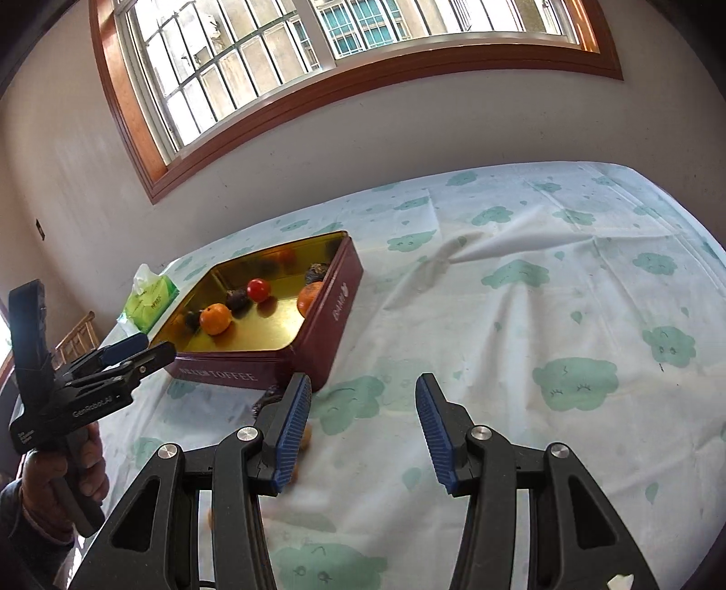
Now determine: pixel <276, 188> or pixel <126, 306>, which is farther from the camera? Pixel <276, 188>.
How far away does pixel <567, 277> sit from the point where this was shot? 8.1 inches.
distance from camera to pixel <465, 200>? 15.1 inches.
If you measured from the camera, would pixel <375, 544> or pixel <333, 388> be closer? Pixel <375, 544>.
How far back from the lens is pixel <472, 236>? 11.7 inches.
What's the 3D distance pixel <472, 236> to pixel <333, 388>? 9.0 inches.
